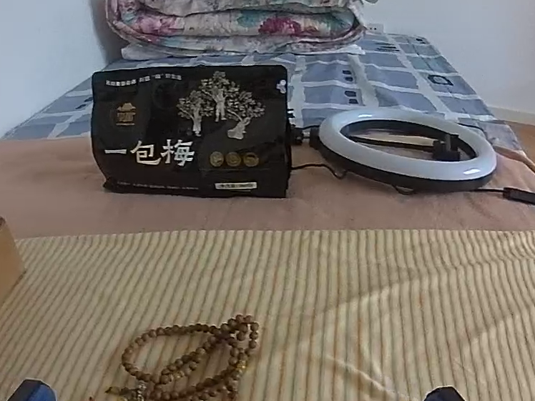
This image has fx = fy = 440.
[INFO] width of the black snack bag at x=192, y=142 in scene: 153 mm
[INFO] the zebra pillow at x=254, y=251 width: No zebra pillow visible
